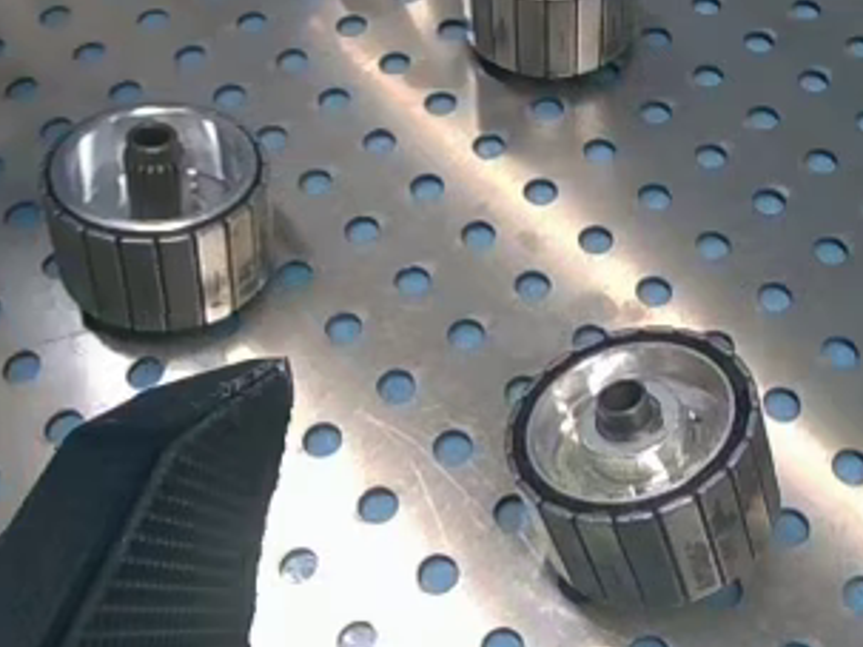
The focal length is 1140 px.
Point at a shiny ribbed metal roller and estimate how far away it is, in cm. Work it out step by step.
Pixel: (636, 437)
Opposite edges: (594, 345), (713, 591)
Size in pixels = √((713 - 594)² + (591 - 345)²) = 273 px
Real size ≈ 4.2 cm
Distance from the camera = focal length · real size / size in pixels = 1140 · 4.2 / 273 = 17.5 cm
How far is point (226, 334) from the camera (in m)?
0.212
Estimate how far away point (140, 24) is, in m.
0.262
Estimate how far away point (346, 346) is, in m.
0.212
